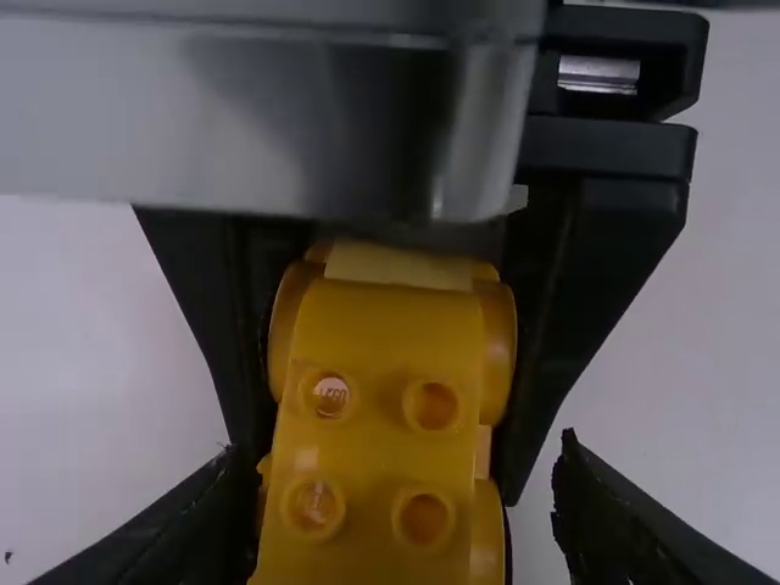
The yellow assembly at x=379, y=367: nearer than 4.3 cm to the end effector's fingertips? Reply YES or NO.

YES

